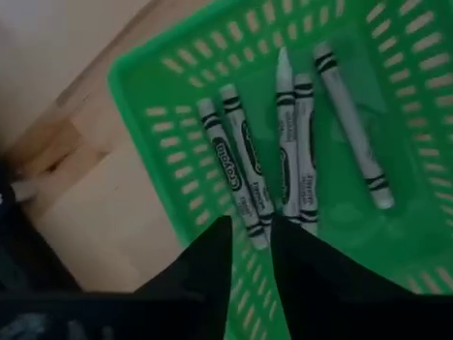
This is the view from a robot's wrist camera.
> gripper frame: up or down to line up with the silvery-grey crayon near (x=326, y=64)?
up
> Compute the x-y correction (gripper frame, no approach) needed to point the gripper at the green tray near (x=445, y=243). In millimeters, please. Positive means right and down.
(+97, +26)
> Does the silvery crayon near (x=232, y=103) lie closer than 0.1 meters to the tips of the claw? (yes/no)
Yes
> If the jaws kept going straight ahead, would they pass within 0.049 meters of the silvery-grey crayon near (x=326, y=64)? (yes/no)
No
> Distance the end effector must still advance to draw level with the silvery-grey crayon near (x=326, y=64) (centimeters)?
5.6
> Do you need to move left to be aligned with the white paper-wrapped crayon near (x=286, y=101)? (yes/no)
No
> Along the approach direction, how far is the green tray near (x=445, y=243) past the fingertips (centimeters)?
3.4
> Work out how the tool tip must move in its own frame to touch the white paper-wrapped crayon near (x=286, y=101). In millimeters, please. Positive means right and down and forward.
(+19, -39, +55)
